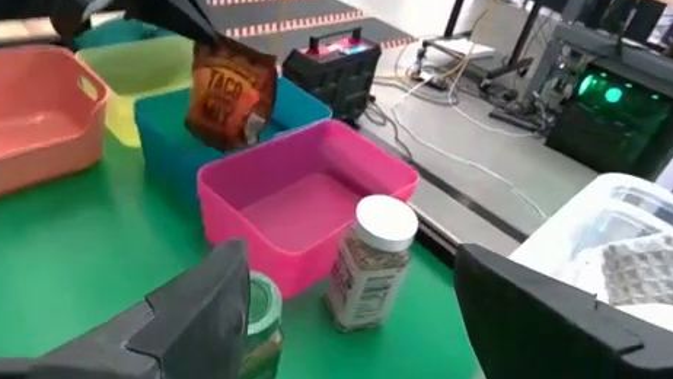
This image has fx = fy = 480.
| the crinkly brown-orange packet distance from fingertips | 35.2 cm |
